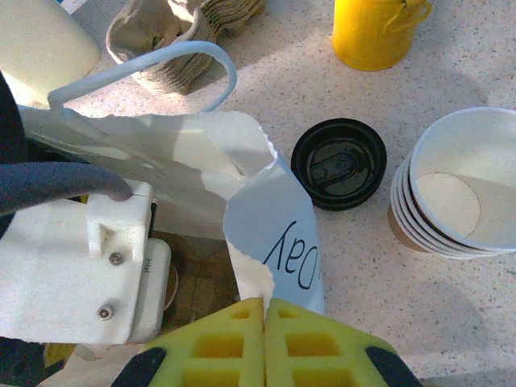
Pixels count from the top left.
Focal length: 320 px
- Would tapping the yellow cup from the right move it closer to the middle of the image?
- yes
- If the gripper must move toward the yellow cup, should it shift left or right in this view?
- right
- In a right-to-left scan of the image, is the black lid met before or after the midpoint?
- before
